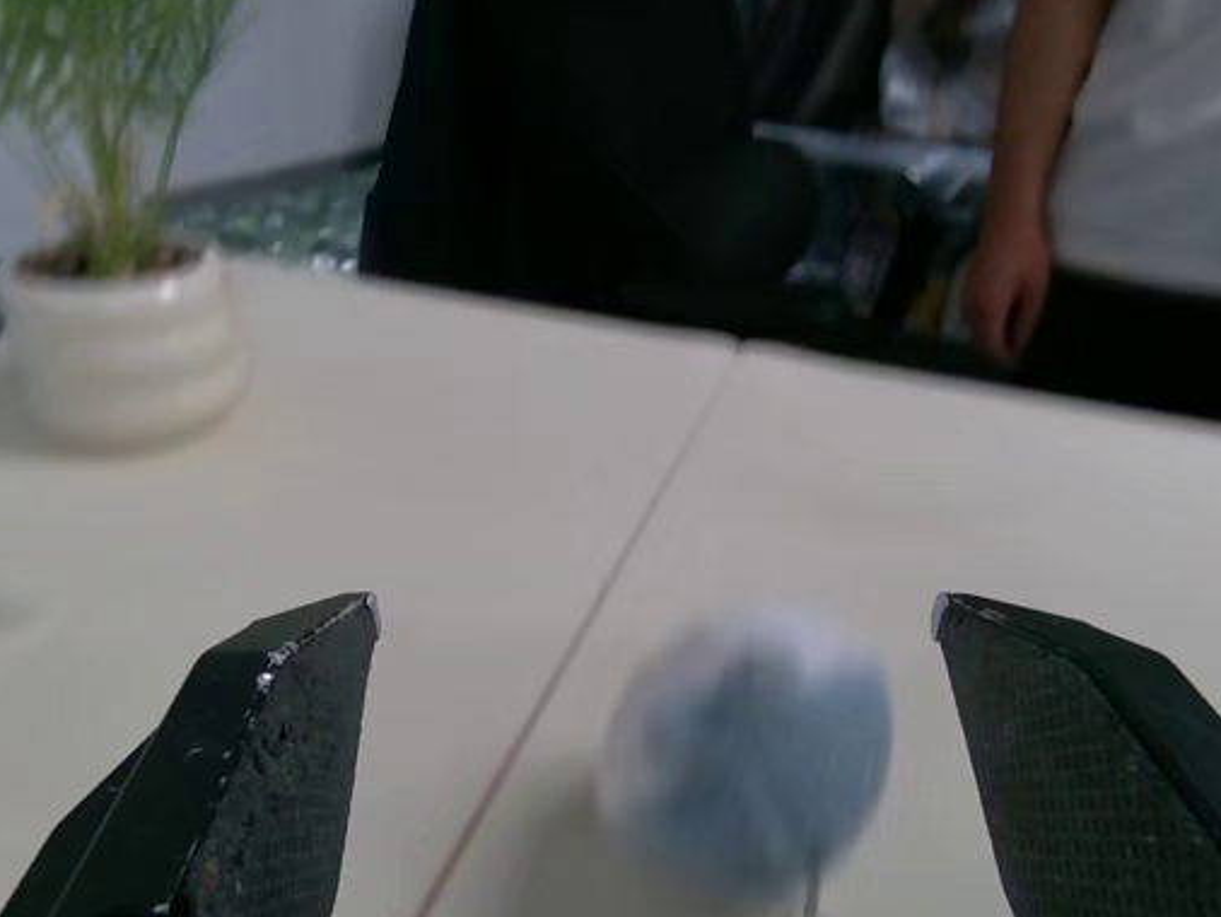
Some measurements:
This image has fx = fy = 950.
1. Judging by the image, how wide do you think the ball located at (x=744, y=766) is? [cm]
I'd put it at 6.3 cm.
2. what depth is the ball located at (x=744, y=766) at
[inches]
8.0 in.
